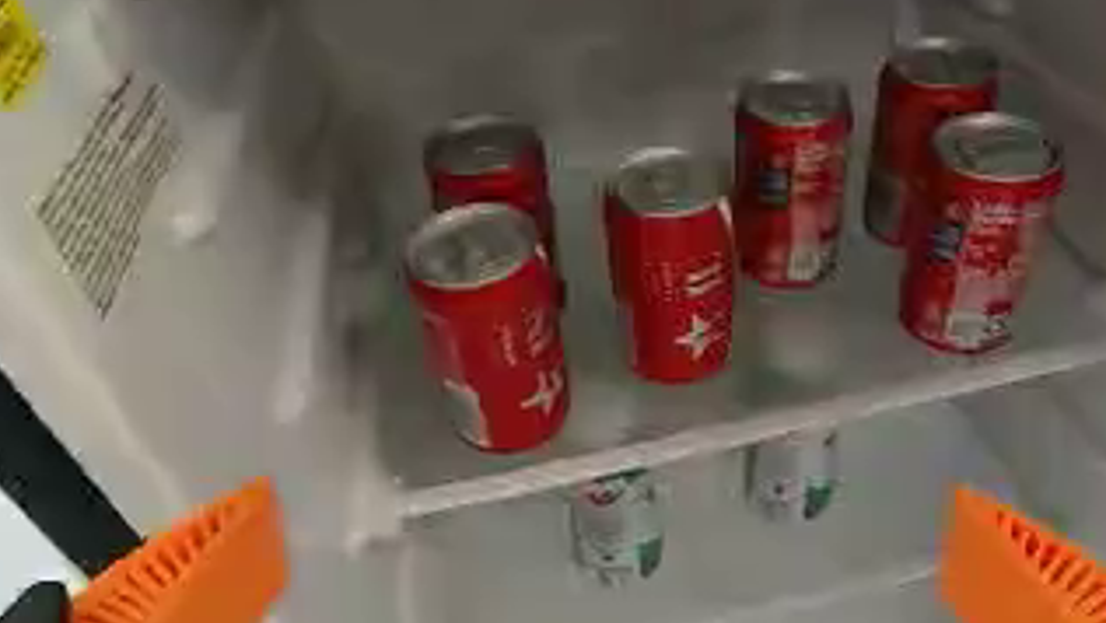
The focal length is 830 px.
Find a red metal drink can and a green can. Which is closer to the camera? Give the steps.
Red metal drink can: pixel (477, 271), depth ≈ 32.7 cm
Green can: pixel (789, 470), depth ≈ 51.7 cm
Comparison: 32.7 < 51.7
Closer: red metal drink can
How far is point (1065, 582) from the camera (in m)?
0.143
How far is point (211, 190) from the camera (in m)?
0.268
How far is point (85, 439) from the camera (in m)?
0.199
